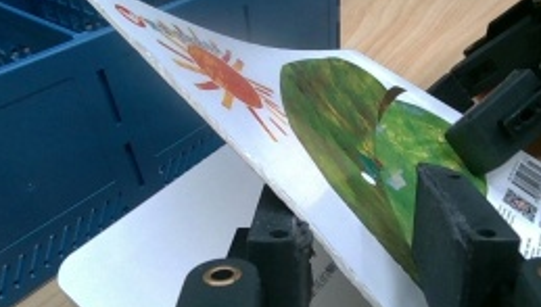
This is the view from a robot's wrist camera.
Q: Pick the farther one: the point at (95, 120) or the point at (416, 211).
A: the point at (95, 120)
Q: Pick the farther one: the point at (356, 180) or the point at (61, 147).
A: the point at (61, 147)
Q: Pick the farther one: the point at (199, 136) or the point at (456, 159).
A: the point at (199, 136)
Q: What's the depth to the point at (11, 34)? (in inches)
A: about 9 inches
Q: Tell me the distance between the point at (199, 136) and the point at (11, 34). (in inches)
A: about 4 inches
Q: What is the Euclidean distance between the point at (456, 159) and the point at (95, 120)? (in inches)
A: about 6 inches
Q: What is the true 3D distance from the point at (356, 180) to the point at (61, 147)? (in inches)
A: about 5 inches
